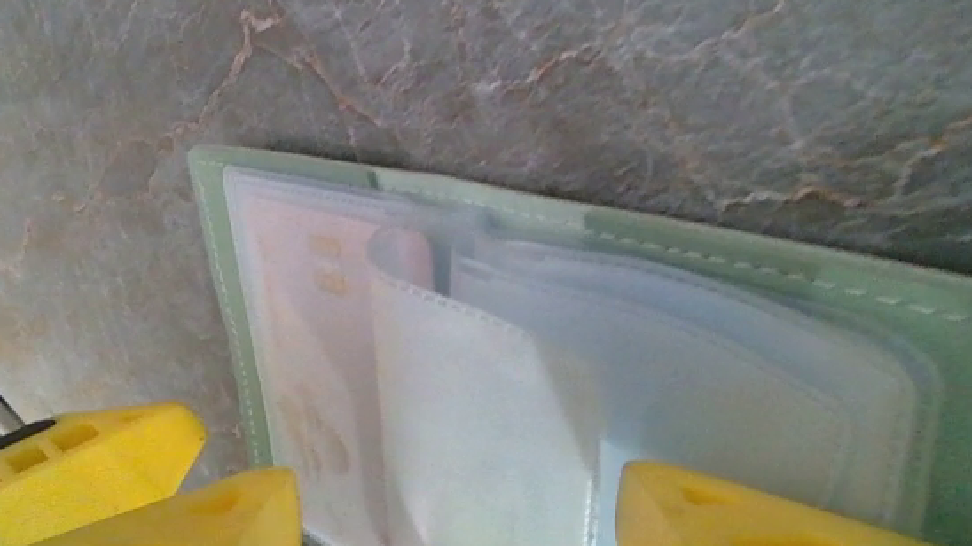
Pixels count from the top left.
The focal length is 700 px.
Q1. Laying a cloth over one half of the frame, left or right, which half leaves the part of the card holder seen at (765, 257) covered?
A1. right

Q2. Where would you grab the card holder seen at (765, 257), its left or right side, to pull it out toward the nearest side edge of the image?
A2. right

